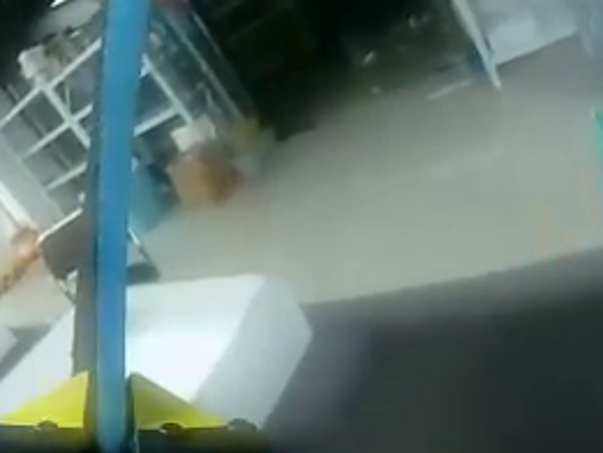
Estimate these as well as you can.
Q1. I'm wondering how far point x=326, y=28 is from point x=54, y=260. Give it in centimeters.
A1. about 306.8cm

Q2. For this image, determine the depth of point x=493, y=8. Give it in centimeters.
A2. about 247.0cm

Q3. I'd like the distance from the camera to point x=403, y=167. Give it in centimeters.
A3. about 240.8cm

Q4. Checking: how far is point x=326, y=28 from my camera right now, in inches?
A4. about 150.0in

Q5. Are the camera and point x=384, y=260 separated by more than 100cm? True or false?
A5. true

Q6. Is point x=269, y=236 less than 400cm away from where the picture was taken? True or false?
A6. true

